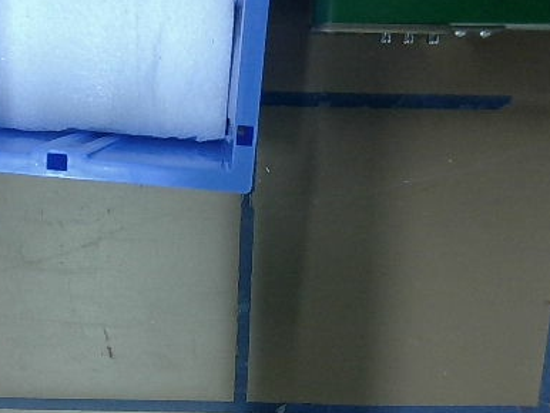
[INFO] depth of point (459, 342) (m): 0.52
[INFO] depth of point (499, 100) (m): 0.49
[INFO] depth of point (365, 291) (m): 0.51
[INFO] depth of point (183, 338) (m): 0.50
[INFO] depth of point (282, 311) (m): 0.50
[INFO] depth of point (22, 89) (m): 0.42
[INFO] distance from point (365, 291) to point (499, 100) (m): 0.17
